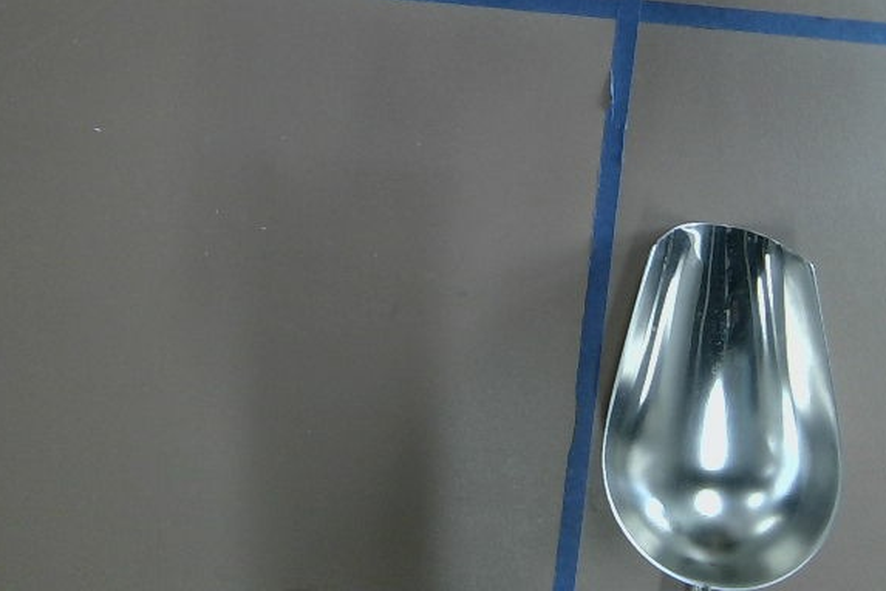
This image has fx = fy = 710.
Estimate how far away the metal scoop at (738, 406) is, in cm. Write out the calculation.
Physical size ≈ 9.6 cm
Endpoints: (609, 406), (834, 406)
Size in pixels = 834 - 609 = 225 px
Distance = focal length * physical size / size in pixels = 710 * 9.6 / 225 = 30.3 cm
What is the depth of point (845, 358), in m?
0.333
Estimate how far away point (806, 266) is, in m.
0.318
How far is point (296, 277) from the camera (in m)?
0.338
